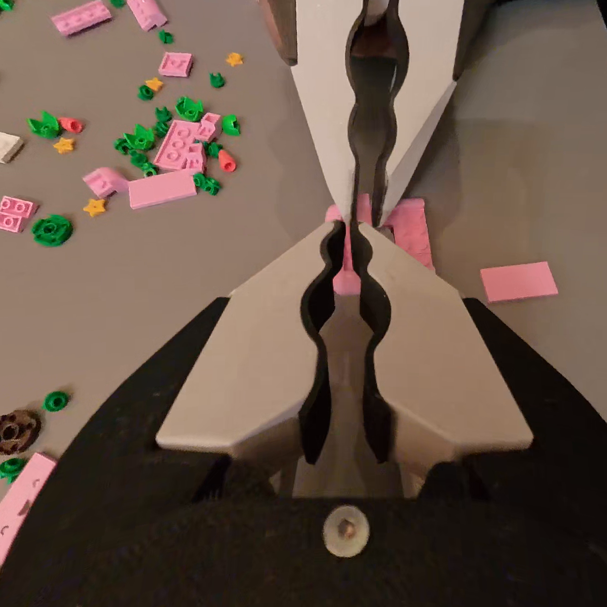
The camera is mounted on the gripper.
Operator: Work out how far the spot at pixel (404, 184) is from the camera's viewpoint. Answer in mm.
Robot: 156 mm
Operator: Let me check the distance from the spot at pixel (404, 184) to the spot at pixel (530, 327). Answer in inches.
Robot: 3.3 in
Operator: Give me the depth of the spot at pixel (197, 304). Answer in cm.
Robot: 18.5 cm
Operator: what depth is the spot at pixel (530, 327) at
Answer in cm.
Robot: 16.3 cm
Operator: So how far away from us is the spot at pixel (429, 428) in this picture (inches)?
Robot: 2.6 in
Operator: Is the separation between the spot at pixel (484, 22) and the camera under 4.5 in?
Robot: no
